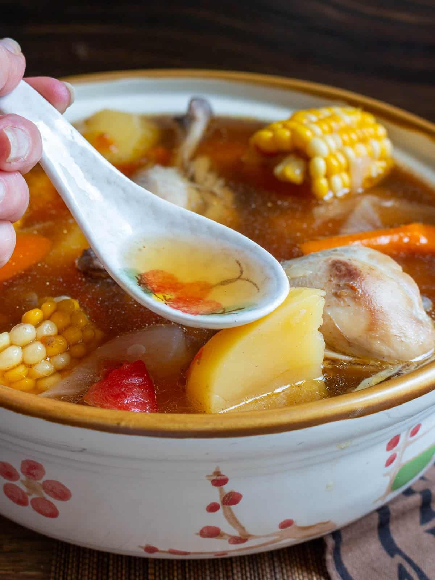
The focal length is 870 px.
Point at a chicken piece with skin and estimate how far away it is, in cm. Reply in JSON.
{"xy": [192, 172], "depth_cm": 38.4}
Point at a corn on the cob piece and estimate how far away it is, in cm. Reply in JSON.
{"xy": [328, 149], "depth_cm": 37.6}
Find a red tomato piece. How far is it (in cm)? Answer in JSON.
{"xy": [124, 390], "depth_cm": 26.8}
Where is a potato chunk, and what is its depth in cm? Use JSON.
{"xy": [262, 356], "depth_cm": 27.1}
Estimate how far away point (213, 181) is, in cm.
38.3
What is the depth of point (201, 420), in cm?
23.9
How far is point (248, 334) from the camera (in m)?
0.27
